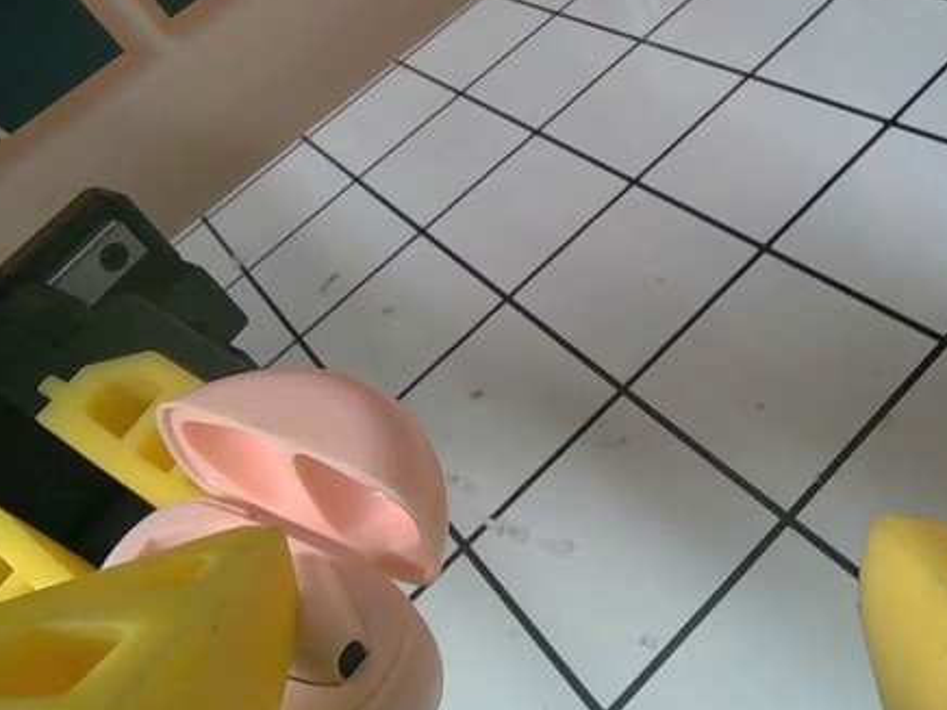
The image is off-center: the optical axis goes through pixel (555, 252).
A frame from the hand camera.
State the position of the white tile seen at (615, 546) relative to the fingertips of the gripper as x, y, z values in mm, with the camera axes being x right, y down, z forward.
(23, 86, 257)
